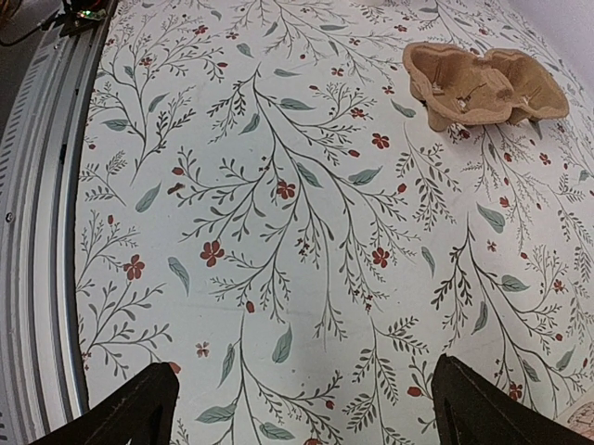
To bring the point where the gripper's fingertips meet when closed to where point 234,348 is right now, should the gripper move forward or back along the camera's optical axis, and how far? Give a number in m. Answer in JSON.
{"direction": "forward", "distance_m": 0.105}

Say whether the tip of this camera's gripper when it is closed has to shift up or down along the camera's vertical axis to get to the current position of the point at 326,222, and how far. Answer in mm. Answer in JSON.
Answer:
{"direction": "up", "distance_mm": 51}

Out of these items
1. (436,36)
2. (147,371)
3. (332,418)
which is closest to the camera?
(147,371)

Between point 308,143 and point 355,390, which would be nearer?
point 355,390

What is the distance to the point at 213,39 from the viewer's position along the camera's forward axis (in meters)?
0.315

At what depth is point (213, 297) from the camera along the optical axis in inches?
8.31

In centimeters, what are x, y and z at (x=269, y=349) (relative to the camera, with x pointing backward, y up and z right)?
(-19.9, -8.6, -1.9)

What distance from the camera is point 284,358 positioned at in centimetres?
19.7

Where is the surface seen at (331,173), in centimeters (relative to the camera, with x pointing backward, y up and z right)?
(-25.0, 3.7, 2.7)

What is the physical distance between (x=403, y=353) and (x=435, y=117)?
0.670ft

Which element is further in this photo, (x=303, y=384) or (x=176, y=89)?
(x=176, y=89)

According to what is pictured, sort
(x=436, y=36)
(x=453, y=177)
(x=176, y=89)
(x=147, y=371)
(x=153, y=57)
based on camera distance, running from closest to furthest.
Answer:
(x=147, y=371) → (x=453, y=177) → (x=176, y=89) → (x=153, y=57) → (x=436, y=36)

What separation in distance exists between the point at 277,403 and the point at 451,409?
137mm

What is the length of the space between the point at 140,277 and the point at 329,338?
144mm

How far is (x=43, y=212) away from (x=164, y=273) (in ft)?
0.484

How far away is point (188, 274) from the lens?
0.216 metres

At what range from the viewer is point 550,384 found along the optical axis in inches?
7.32

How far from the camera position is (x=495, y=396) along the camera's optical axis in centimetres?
6.2

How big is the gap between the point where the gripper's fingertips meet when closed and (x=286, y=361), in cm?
11.2

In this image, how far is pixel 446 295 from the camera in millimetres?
216

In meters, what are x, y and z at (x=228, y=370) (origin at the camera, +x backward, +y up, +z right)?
(-0.193, -0.101, -0.047)

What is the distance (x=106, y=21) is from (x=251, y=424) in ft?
1.708

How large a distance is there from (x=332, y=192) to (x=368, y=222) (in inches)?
1.43

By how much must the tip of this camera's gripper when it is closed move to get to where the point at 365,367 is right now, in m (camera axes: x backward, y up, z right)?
(-0.103, -0.048, 0.044)

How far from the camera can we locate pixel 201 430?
0.574 ft

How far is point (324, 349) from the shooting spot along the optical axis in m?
0.200

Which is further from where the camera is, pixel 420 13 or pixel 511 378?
pixel 420 13
